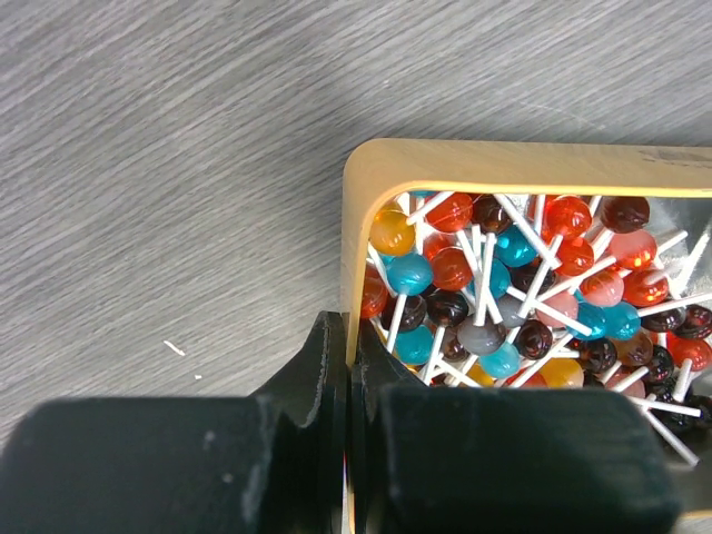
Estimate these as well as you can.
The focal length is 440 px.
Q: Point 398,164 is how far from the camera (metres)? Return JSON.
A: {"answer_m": 0.113}
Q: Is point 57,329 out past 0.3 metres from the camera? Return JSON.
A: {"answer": false}
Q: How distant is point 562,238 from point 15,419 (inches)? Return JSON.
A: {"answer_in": 10.1}
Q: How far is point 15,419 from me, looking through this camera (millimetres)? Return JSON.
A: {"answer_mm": 208}
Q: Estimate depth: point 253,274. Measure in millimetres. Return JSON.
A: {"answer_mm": 186}
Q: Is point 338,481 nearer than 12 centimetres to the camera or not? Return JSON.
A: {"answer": true}
